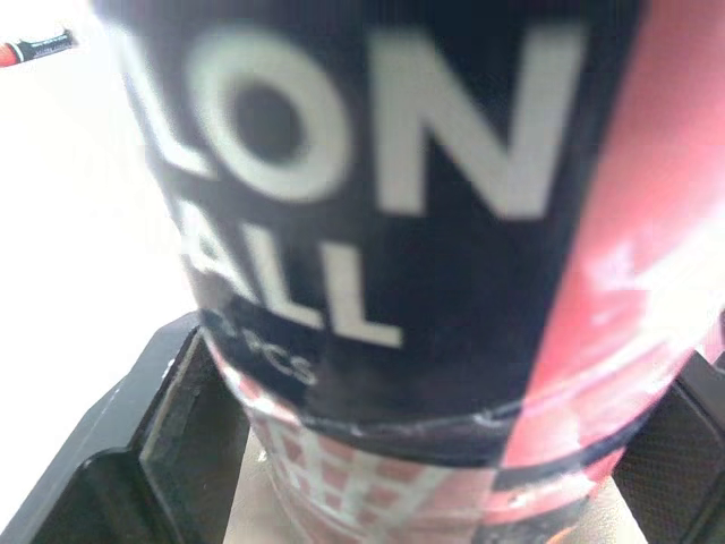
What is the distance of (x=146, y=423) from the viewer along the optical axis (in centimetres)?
5.8

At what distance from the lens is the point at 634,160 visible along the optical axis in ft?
0.16

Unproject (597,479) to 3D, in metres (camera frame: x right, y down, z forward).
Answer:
(0.038, 0.033, 0.071)

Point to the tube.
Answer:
(432, 260)

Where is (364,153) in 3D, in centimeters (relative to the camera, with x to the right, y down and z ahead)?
(0.0, -1.3, 4.9)

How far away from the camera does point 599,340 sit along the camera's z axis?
62 mm

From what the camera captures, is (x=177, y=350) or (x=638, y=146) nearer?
(x=638, y=146)

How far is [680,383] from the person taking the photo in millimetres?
66

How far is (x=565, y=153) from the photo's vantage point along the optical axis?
0.05 metres

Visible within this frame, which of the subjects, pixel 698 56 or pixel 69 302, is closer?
pixel 698 56

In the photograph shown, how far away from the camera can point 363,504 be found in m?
0.06

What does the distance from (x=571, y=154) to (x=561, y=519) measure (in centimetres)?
5.7

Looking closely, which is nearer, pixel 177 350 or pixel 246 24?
pixel 246 24

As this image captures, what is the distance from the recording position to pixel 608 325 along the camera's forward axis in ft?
0.20

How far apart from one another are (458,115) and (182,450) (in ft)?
0.18

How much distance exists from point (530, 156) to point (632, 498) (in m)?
0.06

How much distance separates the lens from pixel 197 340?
0.07m

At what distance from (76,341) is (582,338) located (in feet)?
0.40
